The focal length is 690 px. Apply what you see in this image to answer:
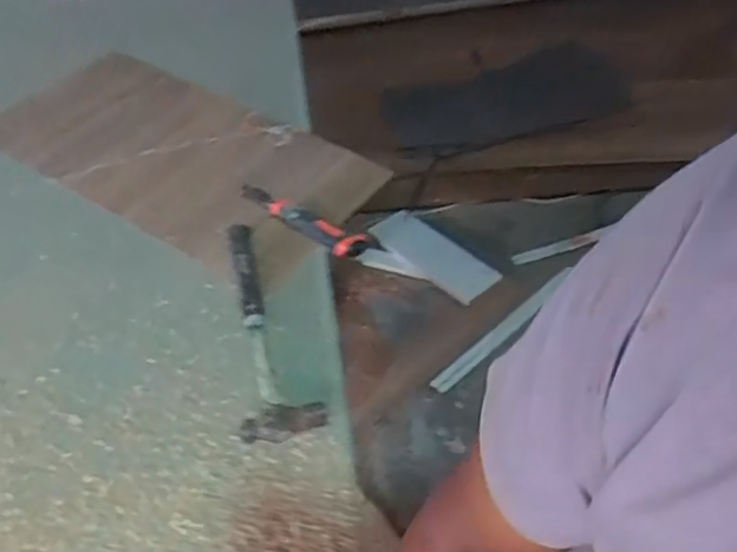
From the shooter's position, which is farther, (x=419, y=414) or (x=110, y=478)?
(x=419, y=414)

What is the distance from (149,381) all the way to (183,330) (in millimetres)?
77

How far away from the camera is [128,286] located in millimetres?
837

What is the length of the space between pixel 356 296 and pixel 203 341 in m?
1.13

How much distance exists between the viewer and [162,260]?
2.842 feet

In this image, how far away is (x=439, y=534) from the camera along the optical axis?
16.49 inches

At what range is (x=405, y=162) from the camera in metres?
2.10

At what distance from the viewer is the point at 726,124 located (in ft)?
7.23

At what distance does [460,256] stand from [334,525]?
148.7cm

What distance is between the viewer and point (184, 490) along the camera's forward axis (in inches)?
26.02

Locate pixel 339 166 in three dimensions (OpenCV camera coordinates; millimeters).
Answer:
(-44, -162, 1028)

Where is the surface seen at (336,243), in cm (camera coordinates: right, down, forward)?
(-4.2, -4.2, 88.7)

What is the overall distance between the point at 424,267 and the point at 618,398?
6.034ft

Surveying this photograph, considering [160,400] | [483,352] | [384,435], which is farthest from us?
[483,352]

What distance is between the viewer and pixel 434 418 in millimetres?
1691

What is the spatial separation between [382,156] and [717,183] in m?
1.89

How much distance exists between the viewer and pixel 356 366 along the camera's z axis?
1.74 metres

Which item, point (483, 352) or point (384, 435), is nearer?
point (384, 435)

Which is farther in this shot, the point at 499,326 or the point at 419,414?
the point at 499,326

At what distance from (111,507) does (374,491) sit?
3.228 feet

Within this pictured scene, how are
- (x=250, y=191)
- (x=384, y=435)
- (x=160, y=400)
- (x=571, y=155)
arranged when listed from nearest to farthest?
(x=160, y=400), (x=250, y=191), (x=384, y=435), (x=571, y=155)

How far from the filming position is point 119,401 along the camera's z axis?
28.67 inches

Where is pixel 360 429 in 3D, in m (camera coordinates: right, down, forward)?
(-0.019, 0.365, 1.643)
